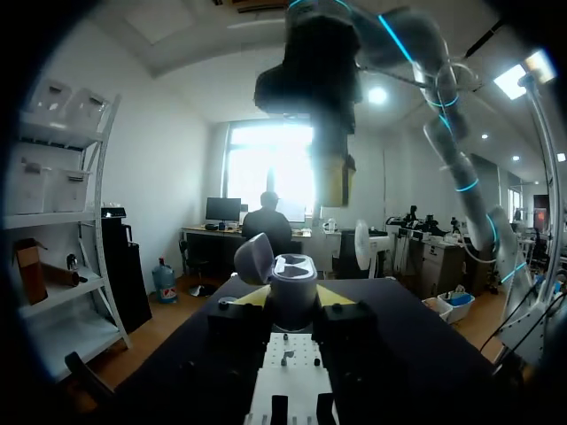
Q1. Between the spot at 190,220 and the spot at 161,119, how far is it in centimetres?
A1. 151 centimeters

Q2. Looking at this photo, what's the depth of the spot at 221,224 in centimetres?
A2. 226 centimeters

Q3. From where this photo was taken, how far away is the spot at 164,322 in centimetres?
A3. 116 centimeters

Q4. Identify whichever of the spot at 215,233 and the spot at 190,220 lies farther from the camera.
A4. the spot at 190,220

Q5. How distant is the spot at 422,174 from the spot at 221,224 in centimetres?
A5. 310 centimeters

Q6. Please report the distance between the lens and the spot at 161,119. Give it in centimetres.
A6. 160 centimeters

Q7. What depth would a depth sensor at the camera report for the spot at 353,267 in centimetres?
A7. 163 centimeters

Q8. What distance separates the spot at 422,174 from the camera in centimetres?
A8. 243 centimeters

